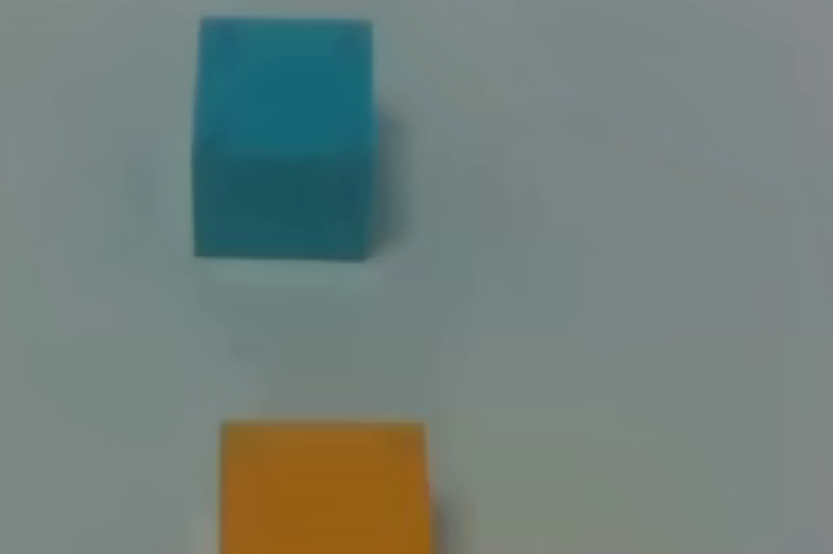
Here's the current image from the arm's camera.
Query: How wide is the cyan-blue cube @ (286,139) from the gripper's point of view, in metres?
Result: 0.039 metres
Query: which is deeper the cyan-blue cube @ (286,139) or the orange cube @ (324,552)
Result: the cyan-blue cube
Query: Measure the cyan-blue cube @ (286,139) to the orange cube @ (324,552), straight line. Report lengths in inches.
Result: 3.9 inches
